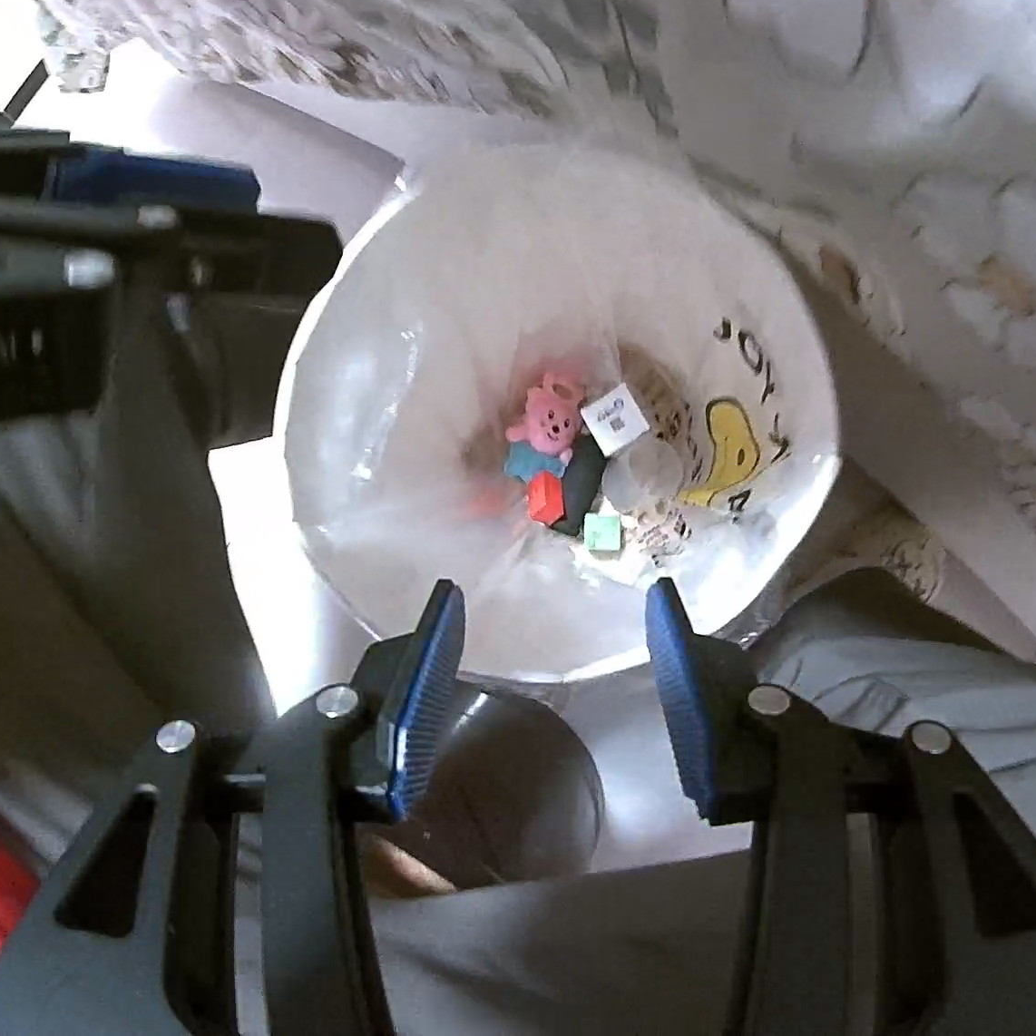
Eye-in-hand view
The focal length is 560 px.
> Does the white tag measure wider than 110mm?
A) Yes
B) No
B)
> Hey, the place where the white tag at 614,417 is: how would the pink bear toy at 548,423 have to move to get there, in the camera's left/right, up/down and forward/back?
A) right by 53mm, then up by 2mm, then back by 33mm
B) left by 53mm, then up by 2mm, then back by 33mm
A)
